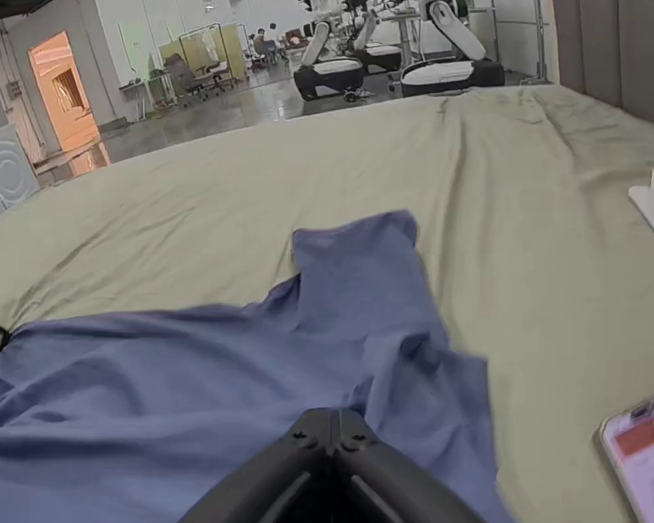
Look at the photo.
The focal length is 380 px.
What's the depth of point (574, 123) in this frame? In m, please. Point (574, 123) sits about 0.596 m away.
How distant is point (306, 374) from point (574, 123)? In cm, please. It's about 68.8 cm.
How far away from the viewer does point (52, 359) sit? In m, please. Depth: 0.316 m.
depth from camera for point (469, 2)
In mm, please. Maybe 2716 mm.
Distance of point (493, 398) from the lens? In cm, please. About 22.0 cm from the camera.
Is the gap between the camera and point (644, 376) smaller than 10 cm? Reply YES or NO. NO
